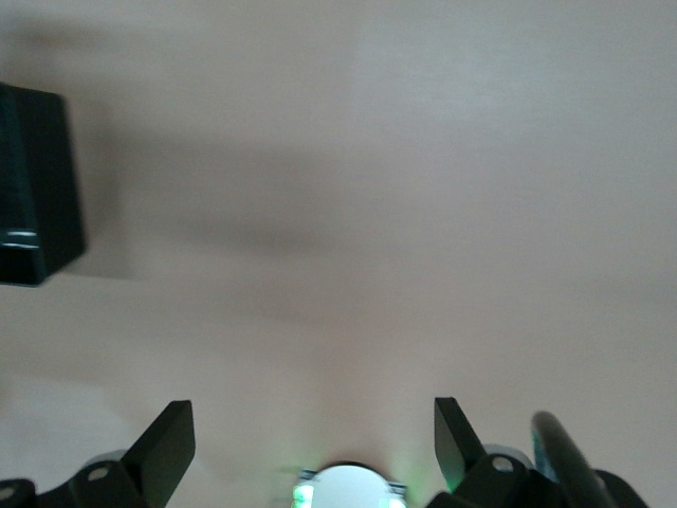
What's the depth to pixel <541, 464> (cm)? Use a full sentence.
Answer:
From where the picture was taken, pixel <541, 464> is about 12.0 cm away.
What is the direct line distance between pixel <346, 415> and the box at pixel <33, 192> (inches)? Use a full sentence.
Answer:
As the crow flies, pixel <346, 415> to the box at pixel <33, 192> is 21.3 in.
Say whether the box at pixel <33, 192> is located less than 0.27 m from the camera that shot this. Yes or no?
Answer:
no
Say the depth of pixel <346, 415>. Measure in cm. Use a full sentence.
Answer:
Measured from the camera, pixel <346, 415> is 67.1 cm away.
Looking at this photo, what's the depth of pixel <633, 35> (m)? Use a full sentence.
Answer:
From the viewpoint of this photo, pixel <633, 35> is 0.459 m away.
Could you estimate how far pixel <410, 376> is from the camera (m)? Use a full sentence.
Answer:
The depth of pixel <410, 376> is 0.635 m.
